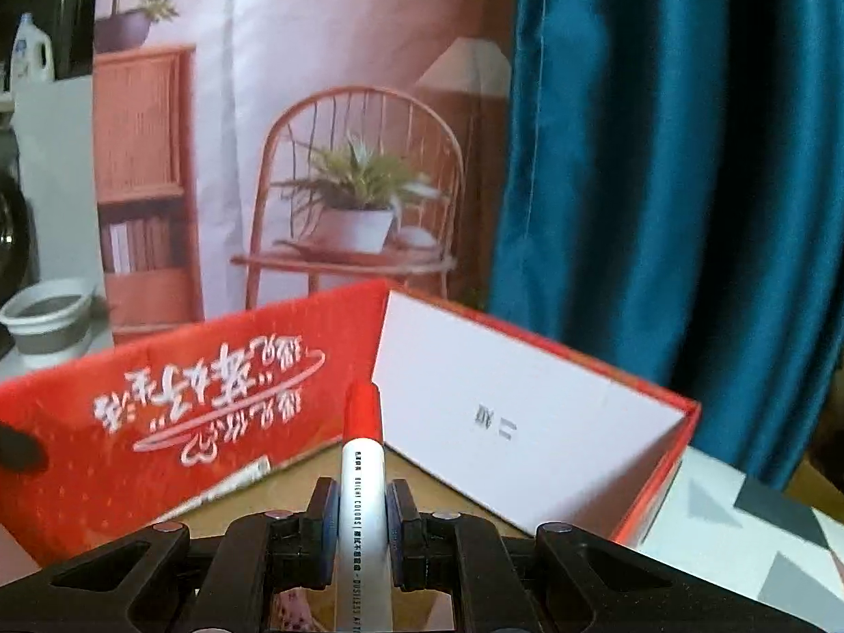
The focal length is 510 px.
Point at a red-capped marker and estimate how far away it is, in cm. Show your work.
Position in the image: (362, 481)
Opposite edges: (339, 507), (386, 507)
Apparent span = 386 - 339 = 47 px
True span ≈ 1.1 cm
Depth = focal length · true span / apparent span = 510 · 1.1 / 47 = 11.9 cm
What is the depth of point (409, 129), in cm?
94.3
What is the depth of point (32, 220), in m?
1.710
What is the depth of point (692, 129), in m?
0.338
